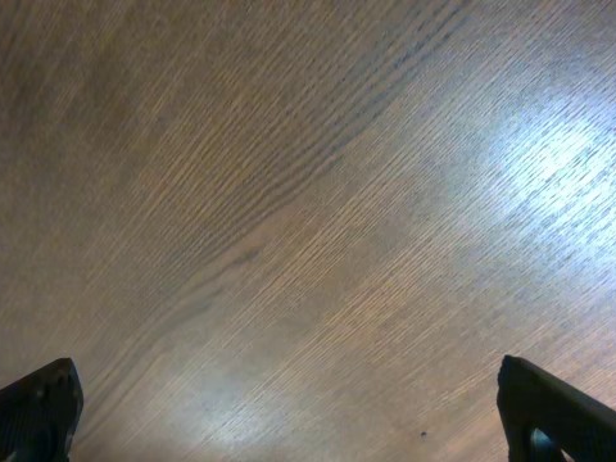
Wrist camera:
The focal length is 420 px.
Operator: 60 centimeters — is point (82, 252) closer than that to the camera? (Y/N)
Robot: Y
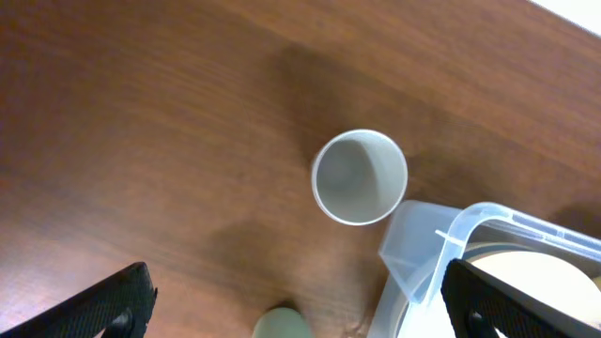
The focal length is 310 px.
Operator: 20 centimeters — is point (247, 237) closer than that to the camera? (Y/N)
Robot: N
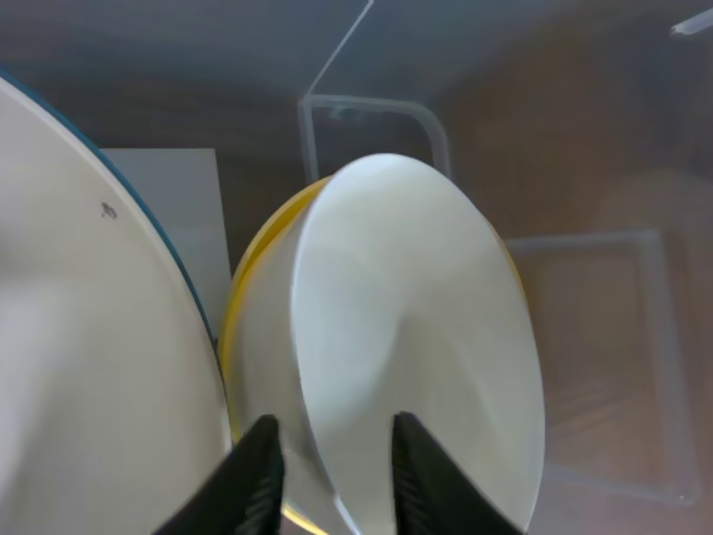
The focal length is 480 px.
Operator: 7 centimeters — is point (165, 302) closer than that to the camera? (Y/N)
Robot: N
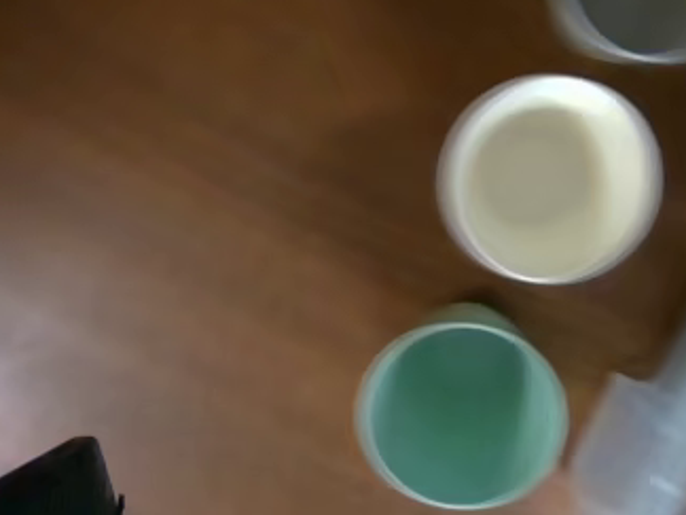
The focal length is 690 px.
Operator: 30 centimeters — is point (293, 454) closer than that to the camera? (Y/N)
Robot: N
